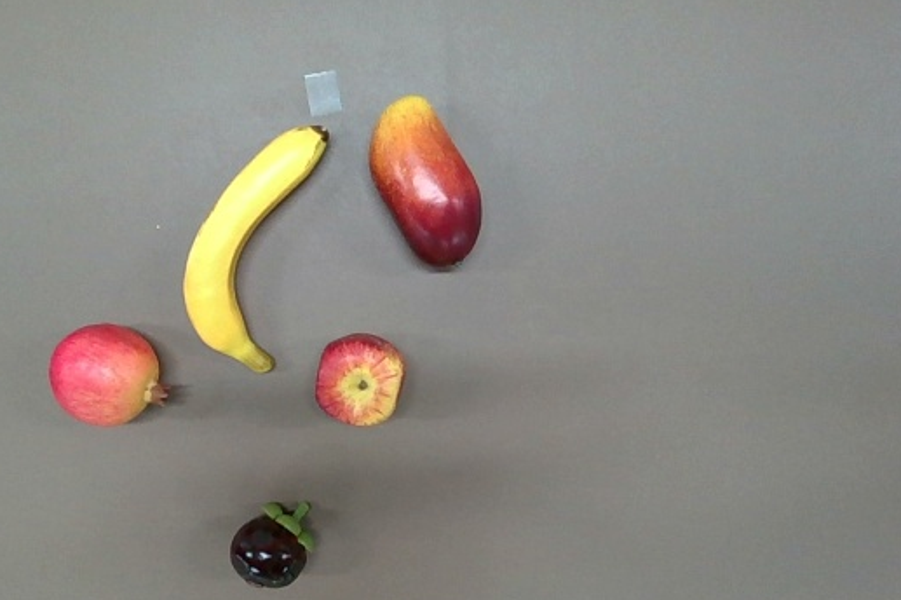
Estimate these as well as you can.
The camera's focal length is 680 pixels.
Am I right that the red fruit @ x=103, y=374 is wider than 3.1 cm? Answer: yes
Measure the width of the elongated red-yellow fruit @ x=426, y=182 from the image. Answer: 6.0 cm
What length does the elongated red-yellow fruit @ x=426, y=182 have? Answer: 11.7 cm
